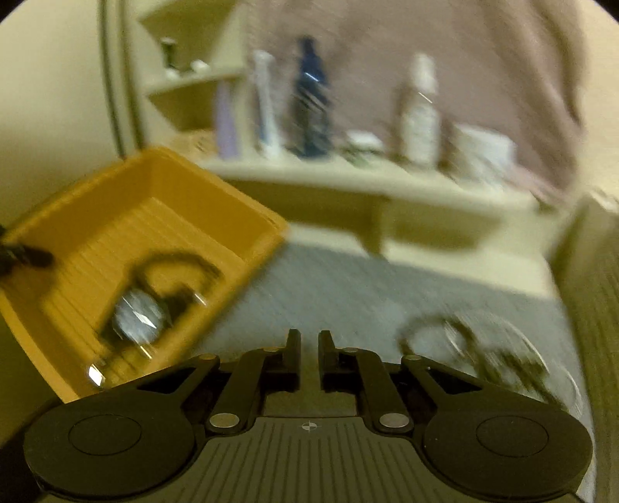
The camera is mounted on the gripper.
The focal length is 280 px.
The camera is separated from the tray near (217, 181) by 30 centimetres.
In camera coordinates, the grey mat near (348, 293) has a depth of 27 centimetres.
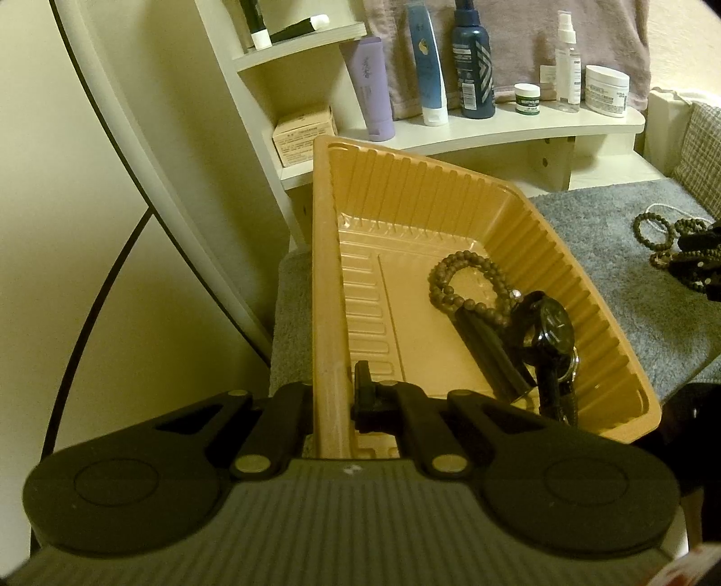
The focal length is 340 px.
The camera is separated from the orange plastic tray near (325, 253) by 16 centimetres.
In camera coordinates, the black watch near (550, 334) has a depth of 18 centimetres.
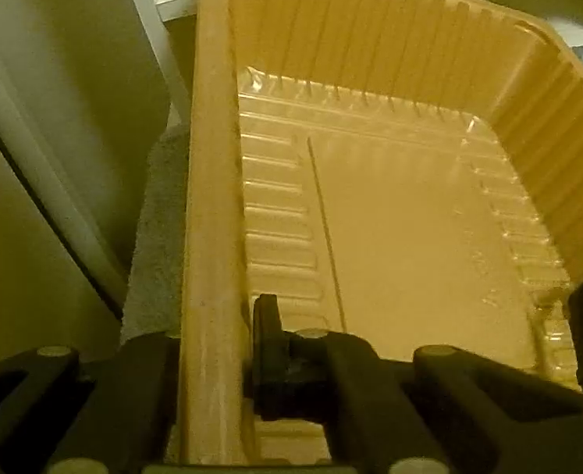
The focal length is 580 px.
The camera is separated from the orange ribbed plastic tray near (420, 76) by 31 centimetres.
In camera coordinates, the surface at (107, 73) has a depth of 45 centimetres.
